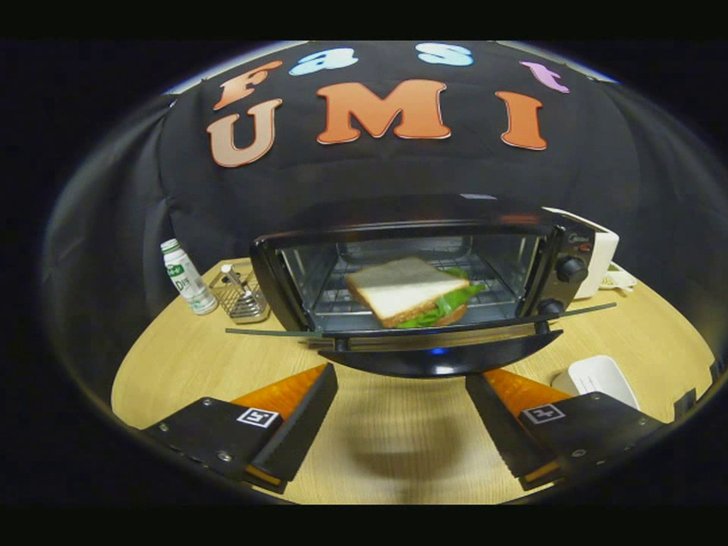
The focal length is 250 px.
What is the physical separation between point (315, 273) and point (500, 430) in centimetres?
31.2

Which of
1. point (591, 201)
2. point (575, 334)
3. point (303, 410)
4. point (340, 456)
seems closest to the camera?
point (303, 410)

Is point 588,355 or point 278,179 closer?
point 588,355

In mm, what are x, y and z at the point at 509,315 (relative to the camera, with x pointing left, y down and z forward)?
(-195, 65, 290)

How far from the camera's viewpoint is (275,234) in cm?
24.6

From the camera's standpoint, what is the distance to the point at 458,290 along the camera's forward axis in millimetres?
249

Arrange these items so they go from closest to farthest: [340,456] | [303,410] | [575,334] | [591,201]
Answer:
[303,410]
[340,456]
[575,334]
[591,201]

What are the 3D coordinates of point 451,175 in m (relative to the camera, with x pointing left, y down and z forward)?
(-0.223, -0.302, 0.584)

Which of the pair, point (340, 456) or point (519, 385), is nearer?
point (519, 385)

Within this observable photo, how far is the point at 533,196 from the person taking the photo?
1.870 ft

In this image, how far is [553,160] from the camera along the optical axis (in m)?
0.493

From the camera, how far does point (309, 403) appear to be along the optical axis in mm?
103

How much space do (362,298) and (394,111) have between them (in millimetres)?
551

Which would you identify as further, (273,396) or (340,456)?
(340,456)

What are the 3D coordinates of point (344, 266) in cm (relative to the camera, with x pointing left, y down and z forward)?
(3.9, -1.5, 49.2)

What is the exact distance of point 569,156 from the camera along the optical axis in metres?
0.467

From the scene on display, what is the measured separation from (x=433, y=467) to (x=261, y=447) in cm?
19.2

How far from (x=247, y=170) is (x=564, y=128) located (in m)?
0.964

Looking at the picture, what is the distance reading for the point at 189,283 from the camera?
42.2 cm

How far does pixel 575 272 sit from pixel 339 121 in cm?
63.6

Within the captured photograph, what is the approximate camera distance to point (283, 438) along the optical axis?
69 millimetres

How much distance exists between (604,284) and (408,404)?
470mm

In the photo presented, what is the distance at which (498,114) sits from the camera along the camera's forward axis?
0.455m
